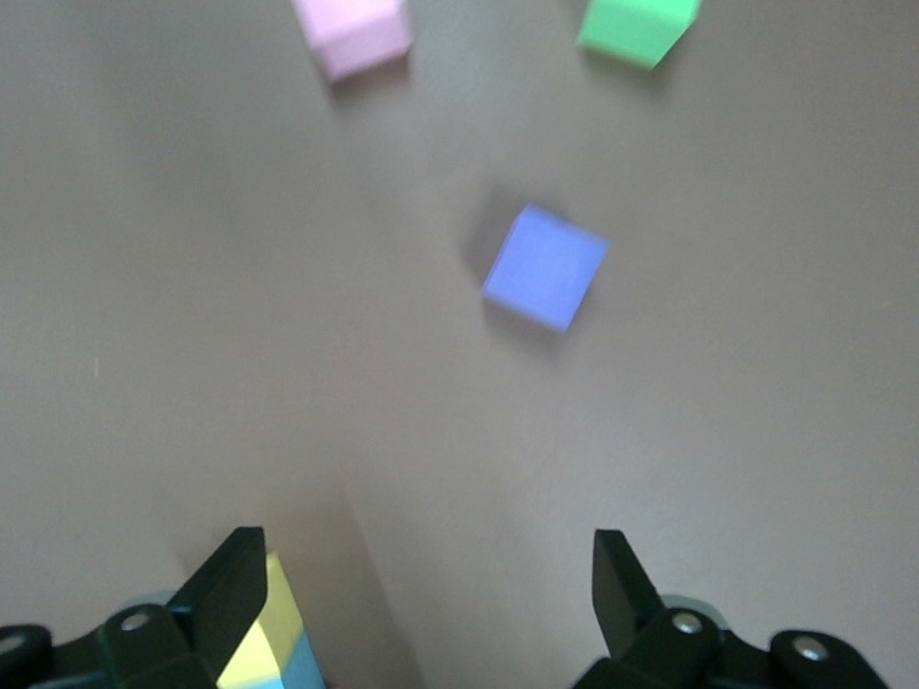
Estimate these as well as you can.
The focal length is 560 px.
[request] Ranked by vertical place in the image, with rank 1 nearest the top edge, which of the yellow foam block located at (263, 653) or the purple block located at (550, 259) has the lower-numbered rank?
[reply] the purple block
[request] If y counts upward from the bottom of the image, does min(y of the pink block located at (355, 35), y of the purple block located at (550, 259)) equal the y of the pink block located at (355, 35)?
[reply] no
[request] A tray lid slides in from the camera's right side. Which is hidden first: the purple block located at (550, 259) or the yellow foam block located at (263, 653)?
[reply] the purple block
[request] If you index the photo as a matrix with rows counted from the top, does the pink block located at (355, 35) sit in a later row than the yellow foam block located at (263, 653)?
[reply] no
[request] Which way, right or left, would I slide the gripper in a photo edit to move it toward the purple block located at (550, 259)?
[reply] right
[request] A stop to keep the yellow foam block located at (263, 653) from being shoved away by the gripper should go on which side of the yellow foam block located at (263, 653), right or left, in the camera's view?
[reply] left
